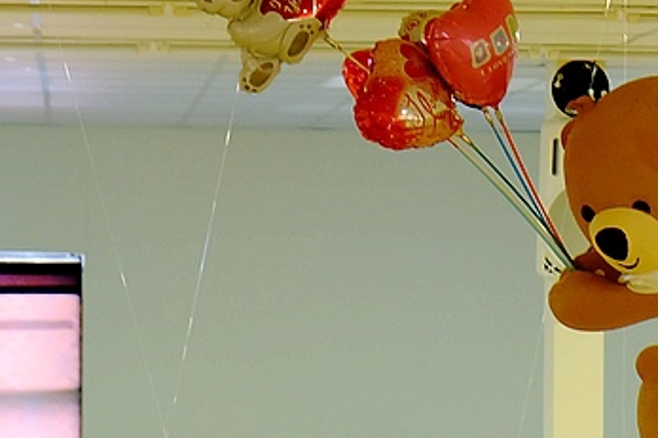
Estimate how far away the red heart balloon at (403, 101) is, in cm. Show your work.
Edges: (376, 42), (427, 147)
True size: about 20.6 cm
Apparent size = sqrt((427 - 376)^2 + (147 - 42)^2) = 117 px
Focal length: about 3930 px
Distance from the camera = focal length * true size / apparent size = 3930 * 20.6 / 117 = 691.9 cm
